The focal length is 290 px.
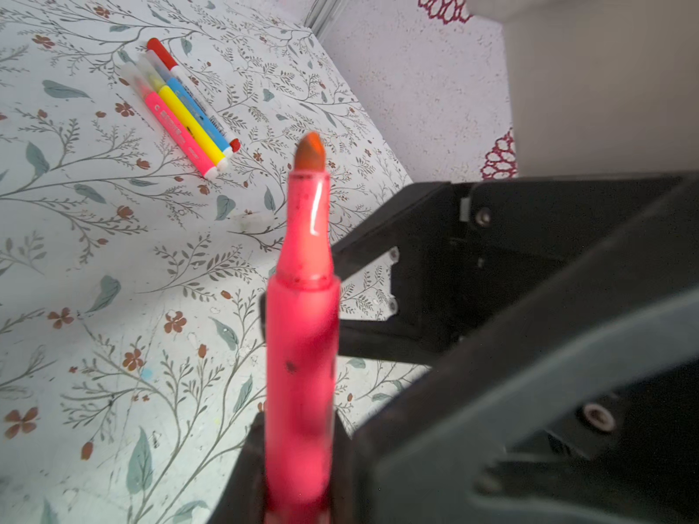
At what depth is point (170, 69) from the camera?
29.2 cm

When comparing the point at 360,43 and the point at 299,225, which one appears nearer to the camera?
the point at 299,225

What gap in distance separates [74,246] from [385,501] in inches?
9.58

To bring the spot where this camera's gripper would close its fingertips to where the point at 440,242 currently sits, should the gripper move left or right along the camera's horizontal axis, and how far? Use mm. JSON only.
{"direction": "right", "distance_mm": 49}

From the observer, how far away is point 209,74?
0.352 metres

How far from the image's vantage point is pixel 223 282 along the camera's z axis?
24.6 centimetres

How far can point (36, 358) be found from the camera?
0.468ft

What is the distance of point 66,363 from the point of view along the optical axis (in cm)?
15.1

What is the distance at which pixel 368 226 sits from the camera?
0.336ft

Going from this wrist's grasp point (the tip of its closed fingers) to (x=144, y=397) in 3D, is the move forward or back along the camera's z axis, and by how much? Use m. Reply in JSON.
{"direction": "forward", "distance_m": 0.080}

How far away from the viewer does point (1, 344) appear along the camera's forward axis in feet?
0.439

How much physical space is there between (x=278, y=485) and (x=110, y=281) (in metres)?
0.201

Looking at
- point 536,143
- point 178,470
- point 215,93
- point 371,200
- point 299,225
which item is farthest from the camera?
point 371,200

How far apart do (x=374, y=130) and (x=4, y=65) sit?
546 mm

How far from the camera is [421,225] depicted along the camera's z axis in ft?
0.358

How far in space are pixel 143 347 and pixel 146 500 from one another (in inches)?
3.30

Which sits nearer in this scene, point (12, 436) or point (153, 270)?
point (12, 436)

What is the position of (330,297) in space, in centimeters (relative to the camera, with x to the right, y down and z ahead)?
(-0.4, 0.6, 5.6)

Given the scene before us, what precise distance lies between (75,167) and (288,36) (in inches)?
19.85

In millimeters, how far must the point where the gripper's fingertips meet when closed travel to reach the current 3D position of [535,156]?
115

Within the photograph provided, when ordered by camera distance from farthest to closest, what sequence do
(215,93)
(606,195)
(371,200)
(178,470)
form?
(371,200), (215,93), (178,470), (606,195)

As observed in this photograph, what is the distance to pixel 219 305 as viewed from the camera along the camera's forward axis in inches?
9.22

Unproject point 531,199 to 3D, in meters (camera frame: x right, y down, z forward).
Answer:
(0.050, -0.017, 0.093)

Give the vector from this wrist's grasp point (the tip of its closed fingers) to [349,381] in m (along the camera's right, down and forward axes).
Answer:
(0.014, 0.062, 0.205)

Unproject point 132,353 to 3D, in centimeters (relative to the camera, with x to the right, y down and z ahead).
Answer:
(-14.7, 5.8, 17.7)

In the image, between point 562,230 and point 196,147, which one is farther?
point 196,147

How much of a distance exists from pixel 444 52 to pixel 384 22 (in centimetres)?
14.3
